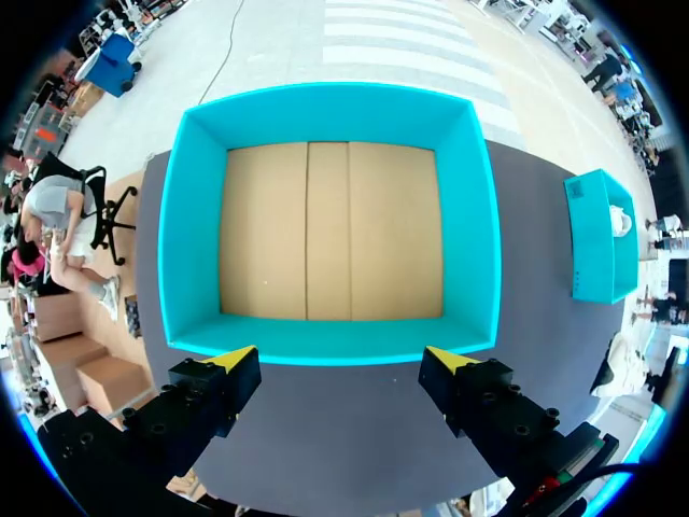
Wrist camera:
**Question:** I'm trying to figure out if pixel <193, 326> or pixel <392, 444> is closer to the camera. Which?
**Answer:** pixel <193, 326>

**Question:** Pixel <242, 291> and pixel <334, 228>: distance in inches?
**Answer:** roughly 6.8 inches

**Question:** For pixel <277, 88> and pixel <504, 329>, whose distance to the camera is larger?
**Answer:** pixel <504, 329>

**Question:** what depth is pixel <334, 228> at
Answer in inches.
**Answer:** roughly 13.1 inches

**Question:** Distance between pixel <277, 88> and pixel <504, 329> please
Answer in inches.
**Answer:** roughly 20.6 inches

